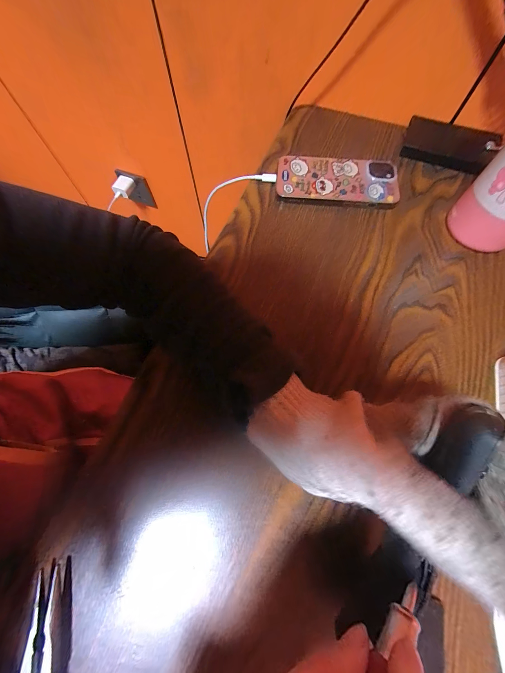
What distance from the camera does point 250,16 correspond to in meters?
0.223

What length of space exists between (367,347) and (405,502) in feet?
0.484

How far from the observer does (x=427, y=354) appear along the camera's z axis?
0.236 m

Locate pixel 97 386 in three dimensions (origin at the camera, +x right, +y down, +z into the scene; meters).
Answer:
(-0.249, 0.081, 0.410)

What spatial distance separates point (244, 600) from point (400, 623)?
0.361 feet

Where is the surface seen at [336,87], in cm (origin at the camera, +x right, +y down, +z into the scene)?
(11.1, -32.7, 33.3)

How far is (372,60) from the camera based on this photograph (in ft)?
1.014

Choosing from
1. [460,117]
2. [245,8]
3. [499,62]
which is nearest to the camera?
[245,8]

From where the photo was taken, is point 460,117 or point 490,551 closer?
point 490,551

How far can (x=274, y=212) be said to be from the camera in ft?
0.962

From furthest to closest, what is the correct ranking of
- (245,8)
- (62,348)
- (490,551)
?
(62,348)
(245,8)
(490,551)

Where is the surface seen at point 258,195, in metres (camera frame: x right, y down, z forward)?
(0.008, -0.167, 0.302)

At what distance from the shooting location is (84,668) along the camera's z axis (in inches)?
6.50

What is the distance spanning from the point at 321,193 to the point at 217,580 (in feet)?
1.218

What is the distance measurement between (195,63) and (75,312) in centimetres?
42.8

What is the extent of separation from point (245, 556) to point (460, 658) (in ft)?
0.488

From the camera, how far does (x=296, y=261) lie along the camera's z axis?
0.883 feet

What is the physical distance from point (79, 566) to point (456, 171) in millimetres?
539

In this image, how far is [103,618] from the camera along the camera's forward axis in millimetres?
176

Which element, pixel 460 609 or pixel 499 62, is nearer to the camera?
pixel 460 609

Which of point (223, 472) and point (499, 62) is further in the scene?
point (499, 62)

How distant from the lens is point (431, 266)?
0.268m

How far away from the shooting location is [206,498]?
19.7 centimetres
